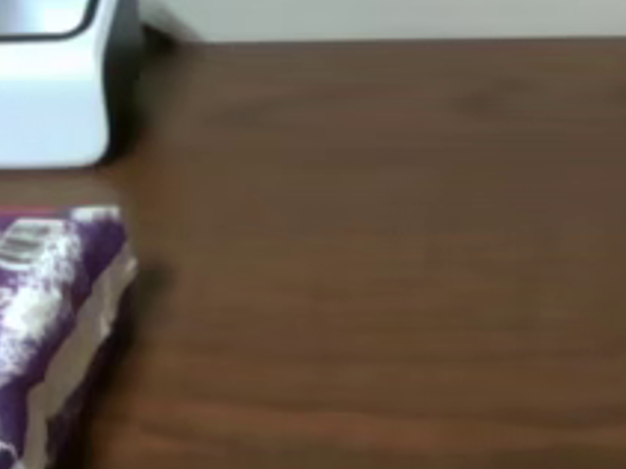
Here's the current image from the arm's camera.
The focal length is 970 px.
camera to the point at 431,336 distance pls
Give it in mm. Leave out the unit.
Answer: 372
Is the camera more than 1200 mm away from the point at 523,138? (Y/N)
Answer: N
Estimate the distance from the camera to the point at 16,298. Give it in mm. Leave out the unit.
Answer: 319
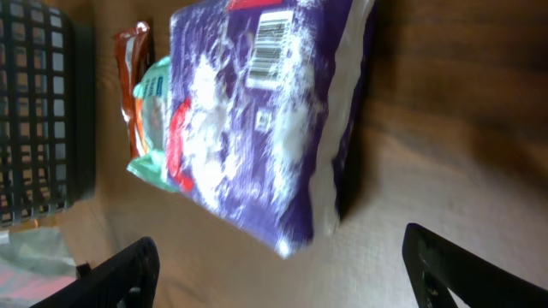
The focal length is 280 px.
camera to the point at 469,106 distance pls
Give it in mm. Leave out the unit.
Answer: 116
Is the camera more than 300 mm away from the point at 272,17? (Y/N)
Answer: N
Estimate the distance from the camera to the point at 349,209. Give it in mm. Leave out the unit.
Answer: 158
